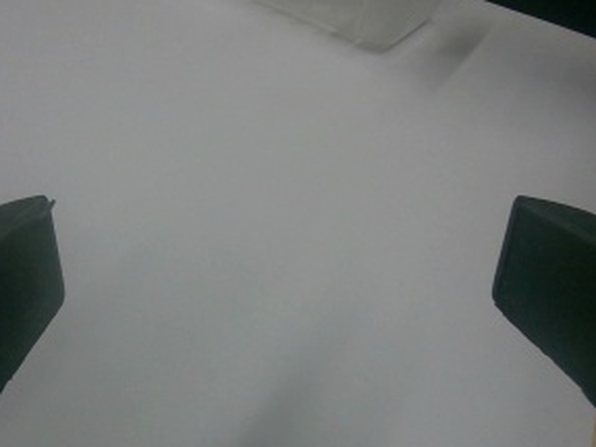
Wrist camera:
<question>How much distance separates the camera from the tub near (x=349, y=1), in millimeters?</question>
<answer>382 millimeters</answer>
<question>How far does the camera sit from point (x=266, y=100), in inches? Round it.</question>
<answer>12 inches</answer>
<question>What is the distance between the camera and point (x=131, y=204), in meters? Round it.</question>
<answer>0.22 meters</answer>
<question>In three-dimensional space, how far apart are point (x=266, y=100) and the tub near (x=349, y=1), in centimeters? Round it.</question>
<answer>14 centimeters</answer>
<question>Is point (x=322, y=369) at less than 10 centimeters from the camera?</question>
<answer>No</answer>
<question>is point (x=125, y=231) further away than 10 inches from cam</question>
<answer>No</answer>
